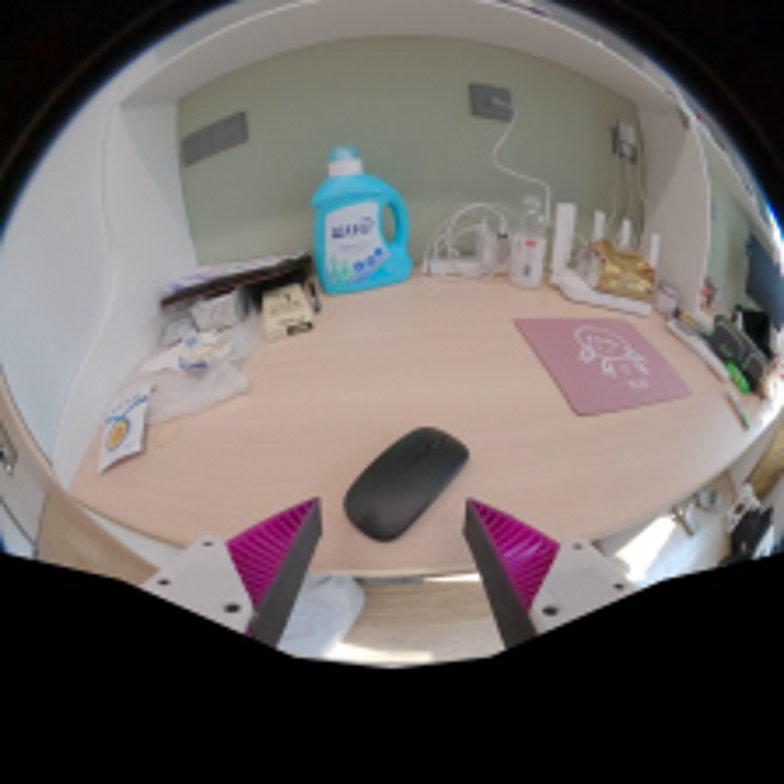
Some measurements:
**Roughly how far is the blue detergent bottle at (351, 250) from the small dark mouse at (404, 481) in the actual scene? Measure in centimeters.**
Roughly 41.9 cm.

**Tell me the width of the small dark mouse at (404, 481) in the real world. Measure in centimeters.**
Looks like 5.3 cm.

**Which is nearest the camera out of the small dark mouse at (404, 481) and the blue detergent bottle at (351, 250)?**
The closer one is the small dark mouse.

